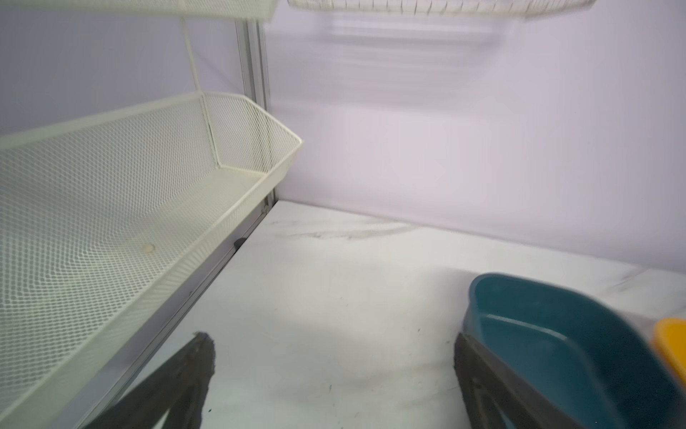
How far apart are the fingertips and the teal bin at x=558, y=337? I estimate 354 millimetres.
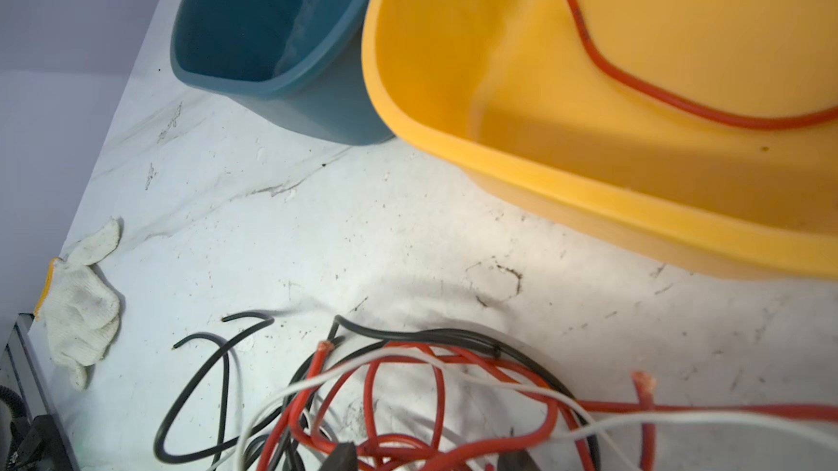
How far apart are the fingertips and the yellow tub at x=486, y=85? I estimate 146 millimetres.
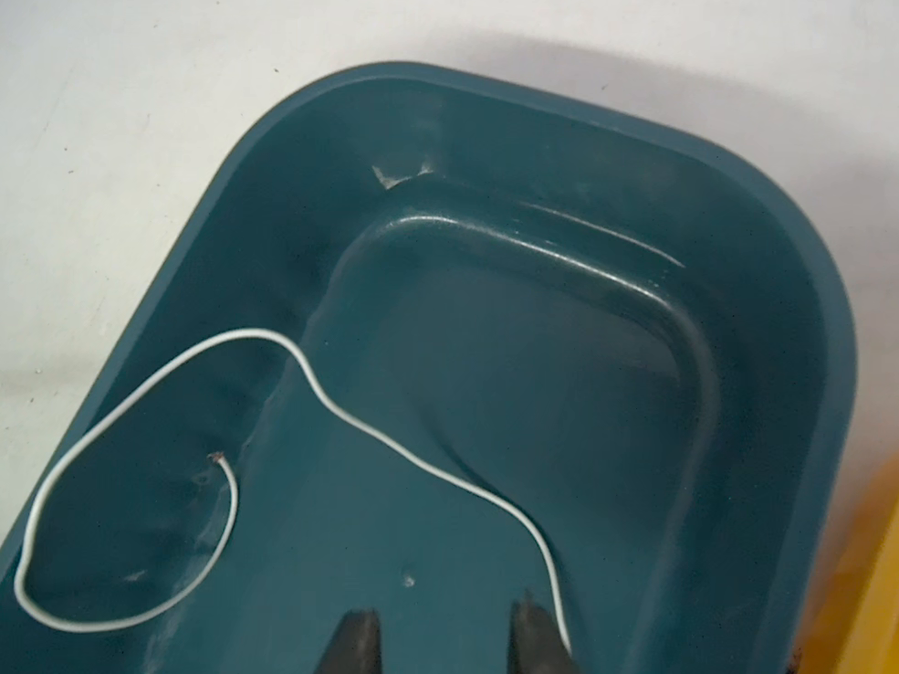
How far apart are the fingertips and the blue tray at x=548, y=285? I estimate 128 millimetres.
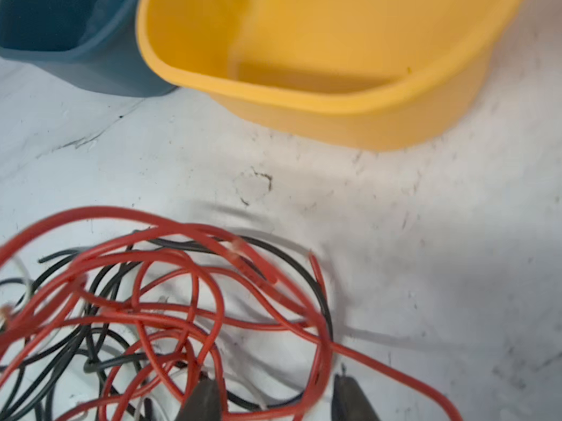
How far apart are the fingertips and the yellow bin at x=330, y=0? I estimate 192 millimetres.
